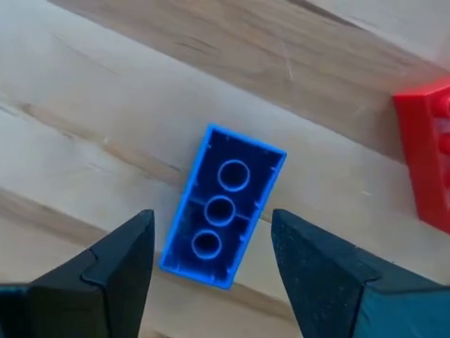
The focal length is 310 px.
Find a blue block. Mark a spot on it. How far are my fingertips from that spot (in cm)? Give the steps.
Where the fingertips would meet: at (217, 222), depth ≈ 10.9 cm
Blue block: at (239, 163), depth ≈ 12.3 cm
Ahead = object depth - fingertip depth = 12.3 - 10.9 = 1.4 cm
Right of the fingertips ≈ 1.0 cm
Down from the fingertips ≈ -2.1 cm
Total distance = sqrt(ahead^2 + right^2 + down^2) = sqrt(1.4^2 + 1.0^2 + (-2.1)^2) = 2.7 cm
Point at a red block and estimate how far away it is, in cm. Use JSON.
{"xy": [439, 107], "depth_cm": 11.6}
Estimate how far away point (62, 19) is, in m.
0.131
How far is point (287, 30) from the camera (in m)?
0.131
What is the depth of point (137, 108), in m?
0.140
